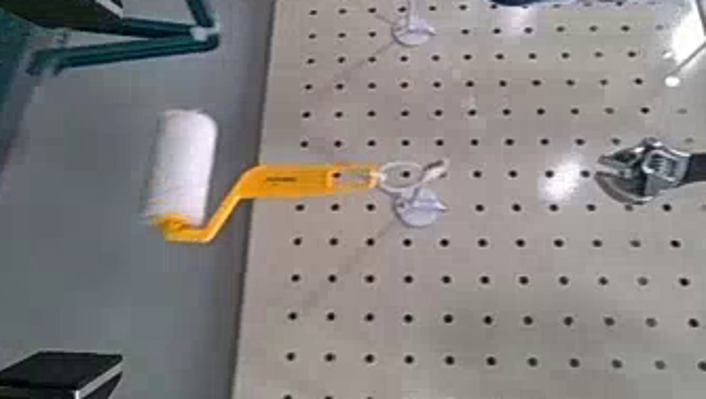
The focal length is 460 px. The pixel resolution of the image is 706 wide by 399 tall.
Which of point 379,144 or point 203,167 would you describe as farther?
point 379,144

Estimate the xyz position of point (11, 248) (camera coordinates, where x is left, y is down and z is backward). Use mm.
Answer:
(310, 44, -407)

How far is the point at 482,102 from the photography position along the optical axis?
0.398m

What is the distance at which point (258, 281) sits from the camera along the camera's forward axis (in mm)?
356

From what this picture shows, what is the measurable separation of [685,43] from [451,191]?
25.7 centimetres

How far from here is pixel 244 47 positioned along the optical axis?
463 mm

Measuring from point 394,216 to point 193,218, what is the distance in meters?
0.155

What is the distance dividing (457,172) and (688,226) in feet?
0.583

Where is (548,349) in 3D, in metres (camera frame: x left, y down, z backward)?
(-0.139, 0.107, -0.328)

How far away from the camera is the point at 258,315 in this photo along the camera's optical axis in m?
0.348

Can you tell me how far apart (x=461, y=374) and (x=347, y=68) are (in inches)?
10.81

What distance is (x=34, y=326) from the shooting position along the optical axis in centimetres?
38.1

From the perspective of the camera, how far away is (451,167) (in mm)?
379

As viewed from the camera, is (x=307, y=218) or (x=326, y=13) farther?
(x=326, y=13)

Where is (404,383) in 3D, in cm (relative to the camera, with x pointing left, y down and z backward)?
(-3.7, 13.0, -32.6)

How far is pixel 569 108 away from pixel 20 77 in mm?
410

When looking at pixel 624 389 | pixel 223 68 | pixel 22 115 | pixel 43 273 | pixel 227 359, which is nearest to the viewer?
pixel 22 115

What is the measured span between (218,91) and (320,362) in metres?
0.275

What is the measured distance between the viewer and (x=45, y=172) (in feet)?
1.415

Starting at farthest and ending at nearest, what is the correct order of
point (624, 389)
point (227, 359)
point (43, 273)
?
1. point (43, 273)
2. point (227, 359)
3. point (624, 389)

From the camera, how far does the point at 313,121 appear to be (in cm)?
40.2

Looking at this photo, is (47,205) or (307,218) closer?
(307,218)

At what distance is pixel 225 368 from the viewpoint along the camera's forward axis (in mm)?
359
